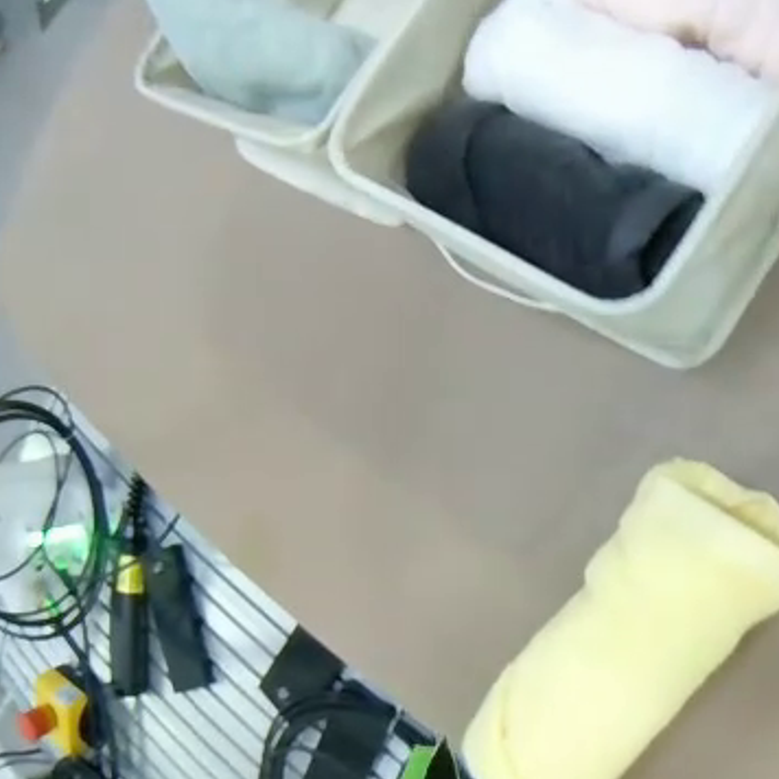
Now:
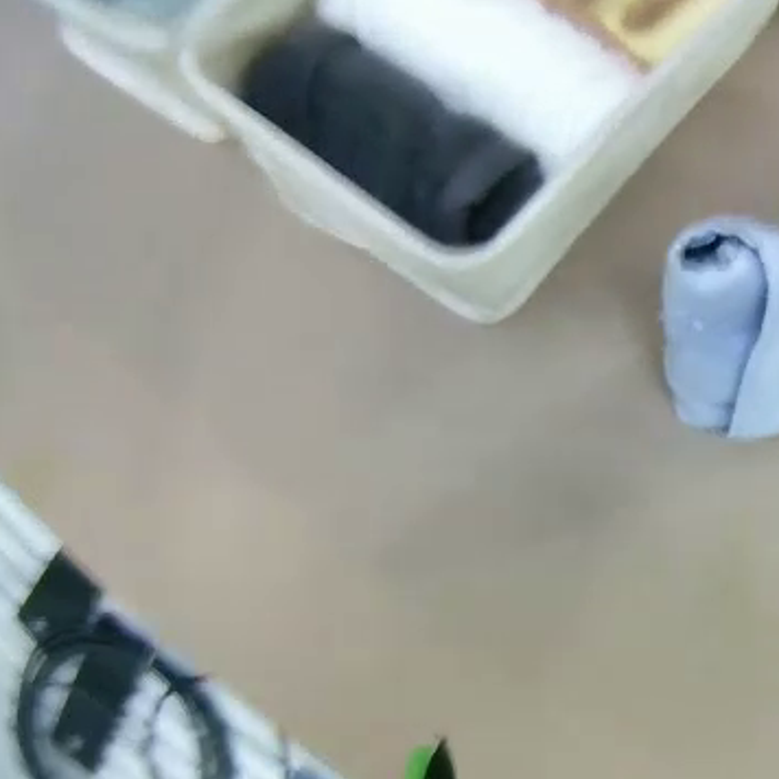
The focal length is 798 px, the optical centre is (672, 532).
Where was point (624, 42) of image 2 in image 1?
[765, 62]
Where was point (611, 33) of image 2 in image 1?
[750, 56]
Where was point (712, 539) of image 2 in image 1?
out of view
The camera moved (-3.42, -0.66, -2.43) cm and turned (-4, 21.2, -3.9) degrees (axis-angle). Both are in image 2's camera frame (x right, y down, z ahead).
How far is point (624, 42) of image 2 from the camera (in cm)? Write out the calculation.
Same point in image 1: (765, 62)
Lens distortion: too large to triangulate
Depth by eye ~ 31.3 cm
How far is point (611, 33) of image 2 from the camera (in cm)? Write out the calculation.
Same point in image 1: (750, 56)
Lens distortion: too large to triangulate
Depth by eye ~ 31.1 cm
